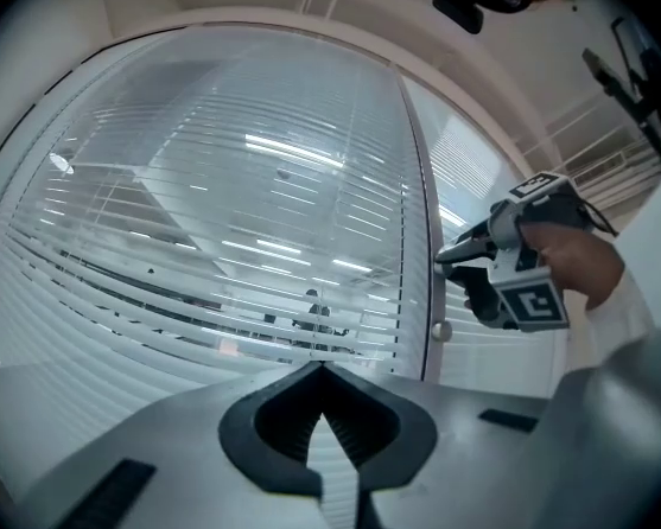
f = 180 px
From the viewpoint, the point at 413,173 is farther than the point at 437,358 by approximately 114 mm.
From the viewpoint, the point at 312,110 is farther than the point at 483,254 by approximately 128 mm.
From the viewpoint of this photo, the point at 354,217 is 270 mm away.
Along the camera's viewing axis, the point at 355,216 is 272 mm out.
